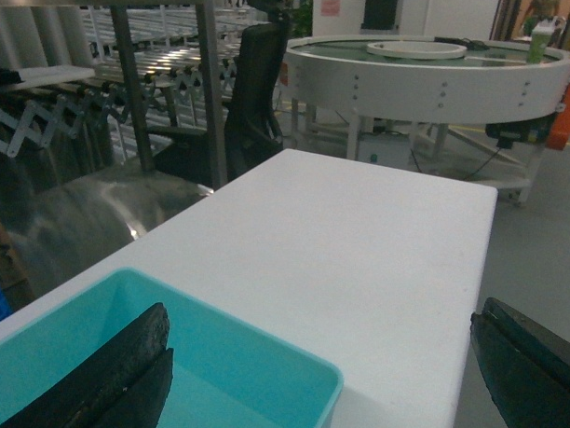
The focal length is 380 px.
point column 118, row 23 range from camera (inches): 48.9
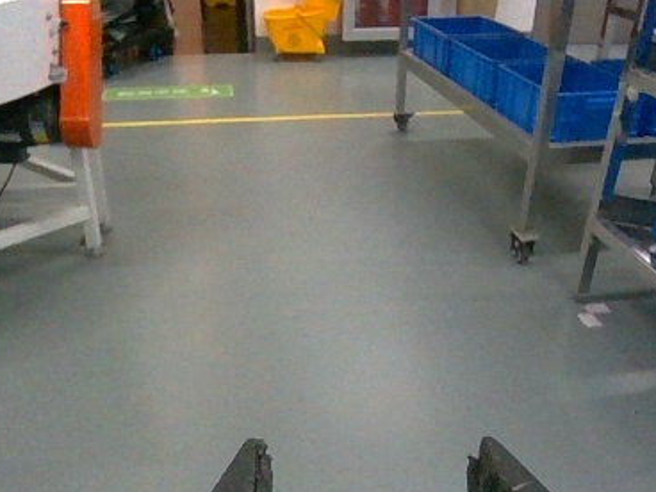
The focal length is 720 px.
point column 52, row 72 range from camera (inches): 78.8
